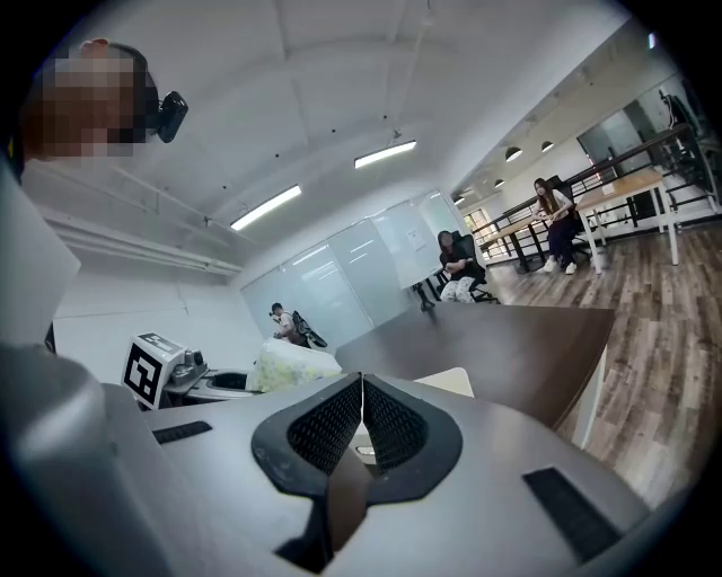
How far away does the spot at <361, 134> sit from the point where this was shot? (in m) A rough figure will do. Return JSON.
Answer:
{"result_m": 2.5}
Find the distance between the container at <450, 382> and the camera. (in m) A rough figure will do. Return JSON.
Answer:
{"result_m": 0.3}
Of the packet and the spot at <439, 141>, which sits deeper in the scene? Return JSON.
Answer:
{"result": "spot at <439, 141>"}
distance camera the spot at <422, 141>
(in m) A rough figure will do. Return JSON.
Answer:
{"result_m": 3.0}
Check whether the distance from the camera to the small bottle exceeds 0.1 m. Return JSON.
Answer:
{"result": null}
